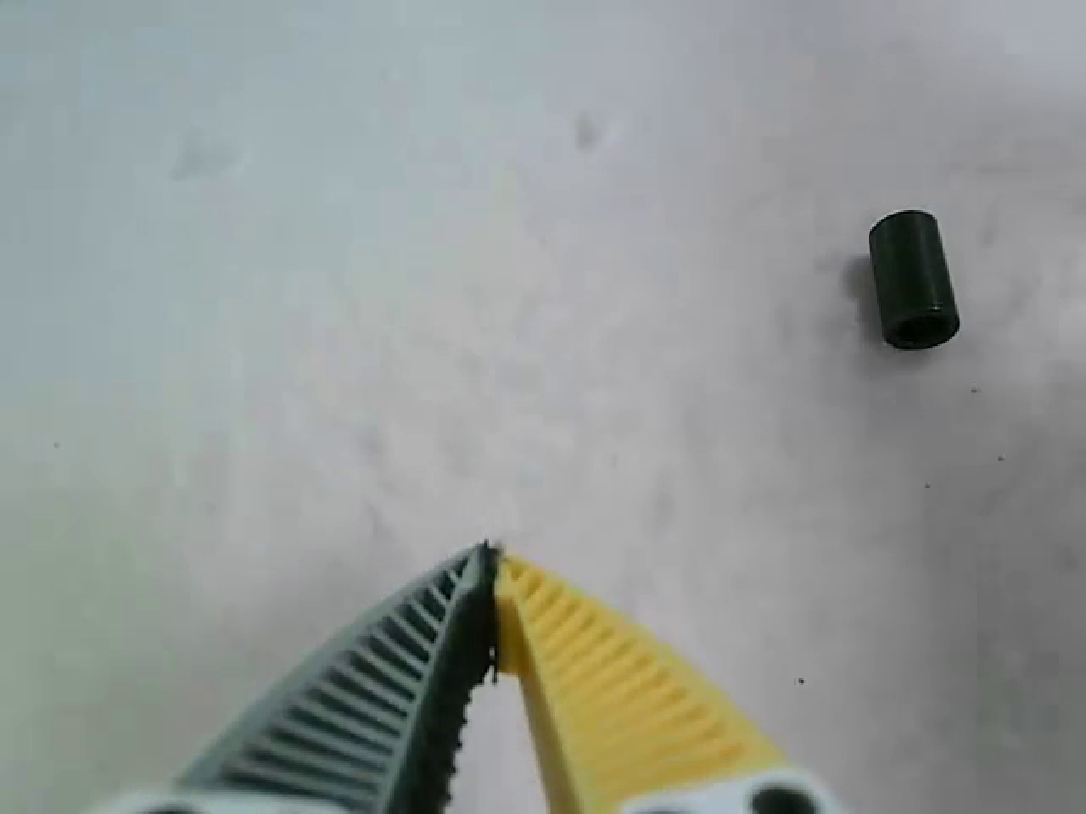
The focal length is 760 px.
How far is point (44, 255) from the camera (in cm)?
26.8
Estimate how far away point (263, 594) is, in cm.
19.4
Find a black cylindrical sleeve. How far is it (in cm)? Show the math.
Position in the image: (915, 280)
Endpoints: (902, 211), (924, 348)
Apparent span = sqrt((924 - 902)^2 + (348 - 211)^2) = 139 px
True span ≈ 3.9 cm
Depth = focal length * true span / apparent span = 760 * 3.9 / 139 = 21.3 cm
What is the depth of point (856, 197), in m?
0.235
